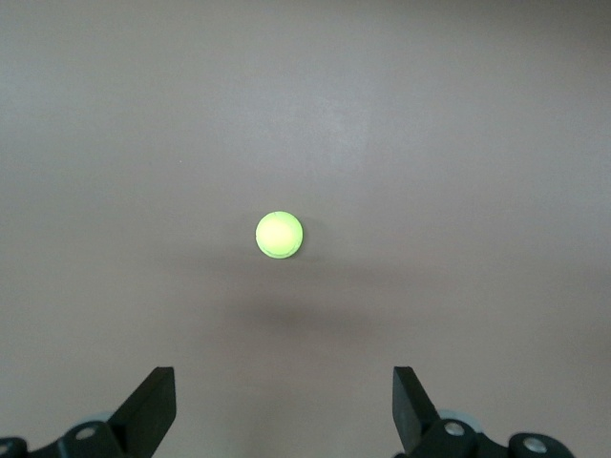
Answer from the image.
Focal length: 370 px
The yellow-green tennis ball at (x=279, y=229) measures 64 millimetres across.
